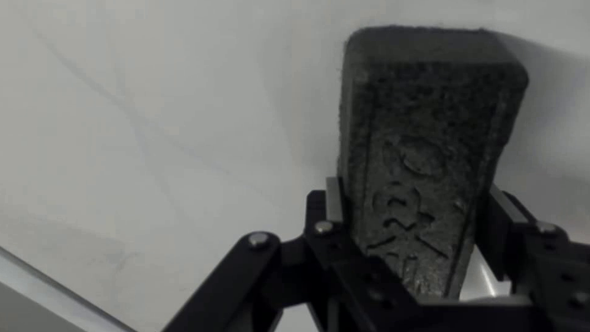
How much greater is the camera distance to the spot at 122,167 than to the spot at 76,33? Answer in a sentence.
The depth of the spot at 122,167 exceeds that of the spot at 76,33 by 4 centimeters.
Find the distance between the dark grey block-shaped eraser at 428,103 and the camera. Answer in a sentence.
The range from the camera to the dark grey block-shaped eraser at 428,103 is 12 centimeters.
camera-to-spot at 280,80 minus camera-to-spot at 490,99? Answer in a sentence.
The difference in camera distance, the spot at 280,80 minus the spot at 490,99, is 5 centimeters.
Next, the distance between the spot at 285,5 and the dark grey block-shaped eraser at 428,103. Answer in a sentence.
Measured in 3D, the distance from the spot at 285,5 to the dark grey block-shaped eraser at 428,103 is 6 centimeters.
